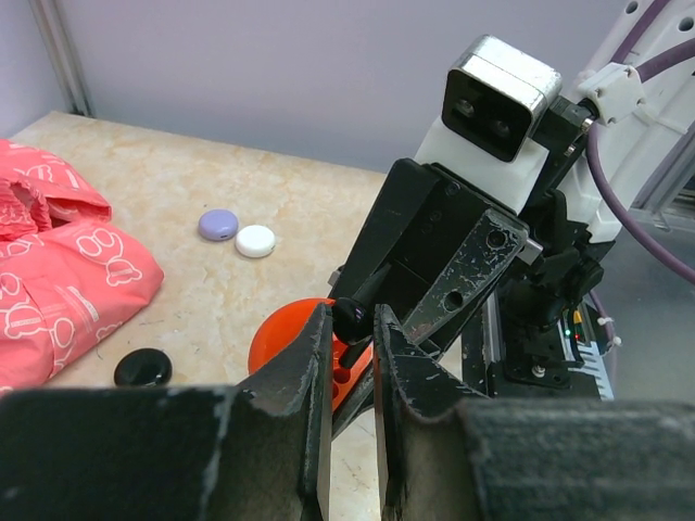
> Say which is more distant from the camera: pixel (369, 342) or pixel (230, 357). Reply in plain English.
It would be pixel (230, 357).
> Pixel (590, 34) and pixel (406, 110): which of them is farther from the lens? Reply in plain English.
I think pixel (406, 110).
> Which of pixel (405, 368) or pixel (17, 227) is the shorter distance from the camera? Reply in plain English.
Pixel (405, 368) is nearer.
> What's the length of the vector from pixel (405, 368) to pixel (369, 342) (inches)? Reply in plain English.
Roughly 2.4 inches.
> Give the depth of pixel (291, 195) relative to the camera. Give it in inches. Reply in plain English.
That's 24.8 inches.
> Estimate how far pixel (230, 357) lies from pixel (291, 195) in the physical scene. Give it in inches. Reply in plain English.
The distance is about 11.2 inches.
